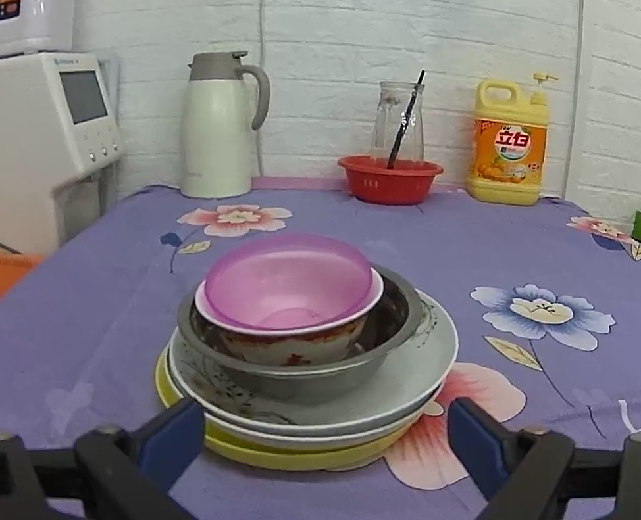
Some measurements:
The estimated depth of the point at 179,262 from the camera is 53.5 cm.
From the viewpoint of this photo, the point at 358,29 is 88.7 cm away.
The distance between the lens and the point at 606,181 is 100.2 cm.
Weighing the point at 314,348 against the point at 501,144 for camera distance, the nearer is the point at 314,348.
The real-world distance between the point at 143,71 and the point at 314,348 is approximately 84.8 cm.
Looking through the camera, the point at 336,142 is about 96.3 cm away.
